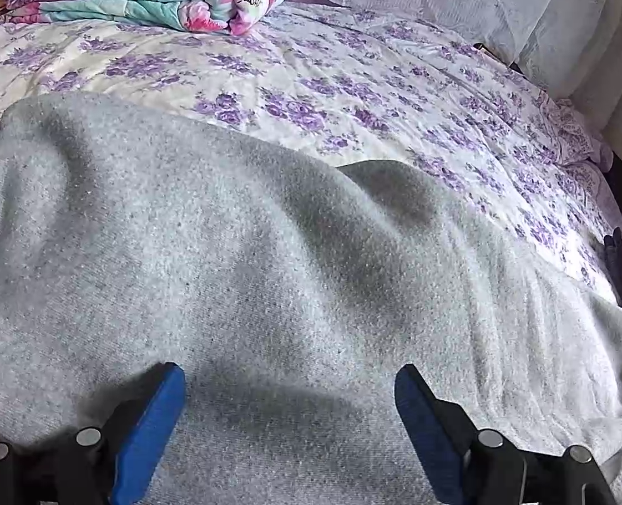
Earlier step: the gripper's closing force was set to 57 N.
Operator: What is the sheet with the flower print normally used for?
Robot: Covering a bed
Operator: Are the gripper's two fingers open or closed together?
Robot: Open
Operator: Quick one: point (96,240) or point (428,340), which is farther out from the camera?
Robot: point (428,340)
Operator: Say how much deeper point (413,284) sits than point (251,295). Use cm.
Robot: approximately 2.1 cm
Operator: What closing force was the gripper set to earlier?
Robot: The gripper's closing force was set to 57 N.
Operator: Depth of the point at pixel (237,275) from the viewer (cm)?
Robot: approximately 13.0 cm
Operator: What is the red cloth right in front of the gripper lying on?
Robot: The cloth in front of the gripper is grey, not red, and it is lying on a floral sheet.
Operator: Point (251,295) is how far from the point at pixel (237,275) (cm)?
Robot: approximately 1.0 cm
